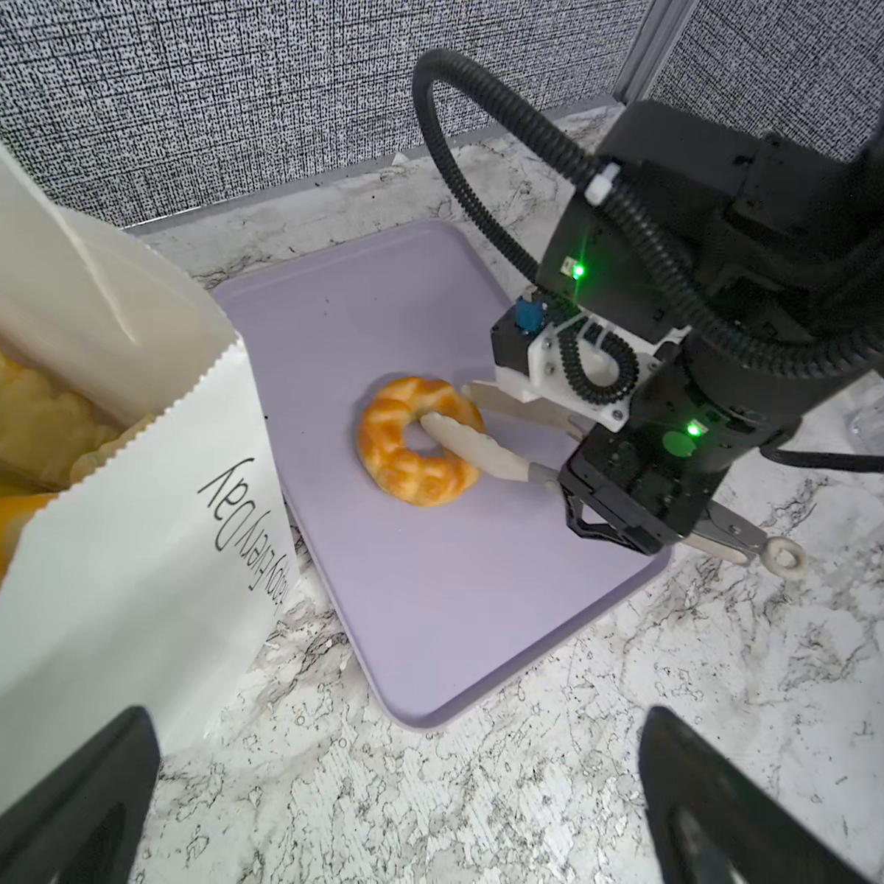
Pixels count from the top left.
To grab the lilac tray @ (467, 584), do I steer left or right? right
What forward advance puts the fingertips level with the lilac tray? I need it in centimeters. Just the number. 22.7
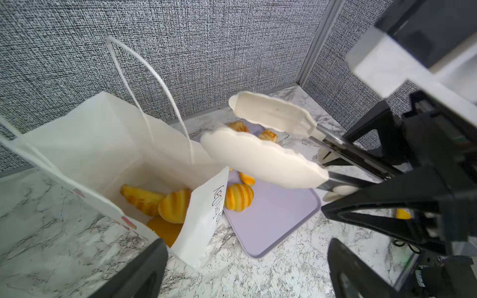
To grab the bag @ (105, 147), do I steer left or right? left
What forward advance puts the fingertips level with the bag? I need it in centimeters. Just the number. 19.5
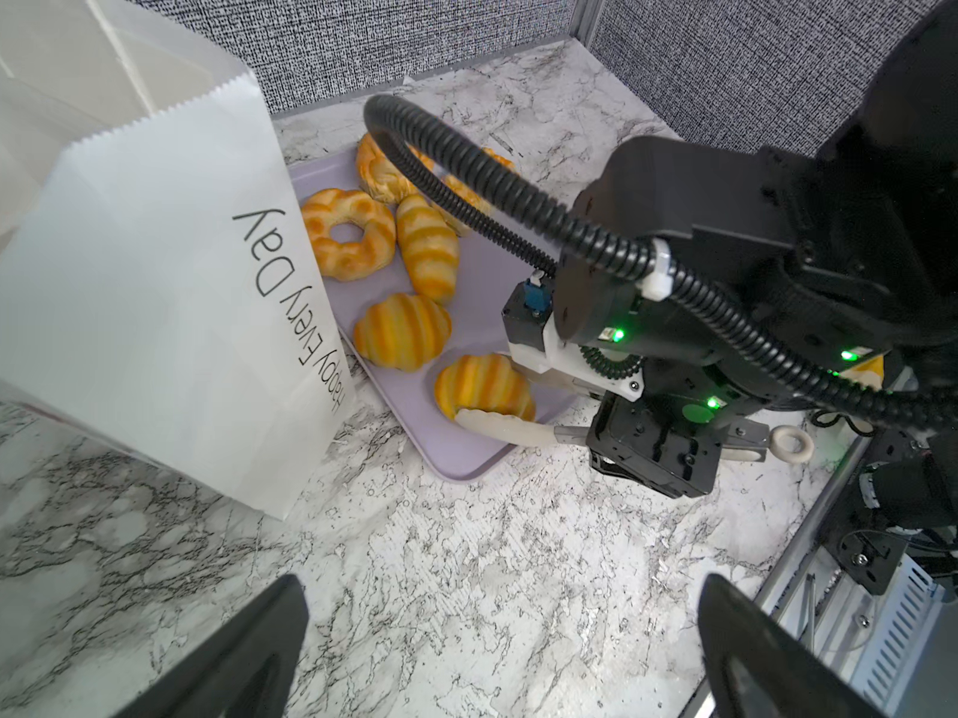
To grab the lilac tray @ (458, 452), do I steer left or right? left
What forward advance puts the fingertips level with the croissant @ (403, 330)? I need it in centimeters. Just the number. 27.0
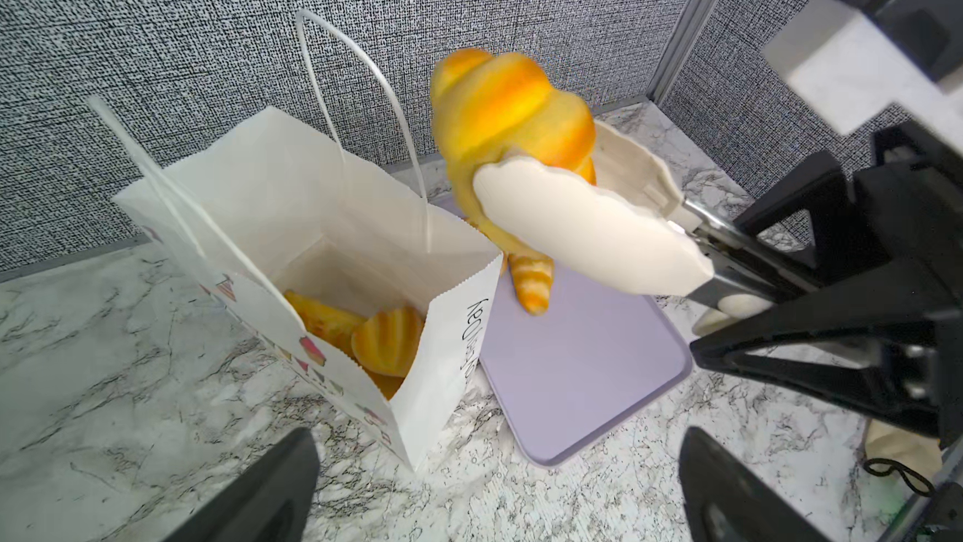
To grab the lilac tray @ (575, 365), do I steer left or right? right
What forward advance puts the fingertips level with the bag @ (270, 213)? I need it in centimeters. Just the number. 24.6
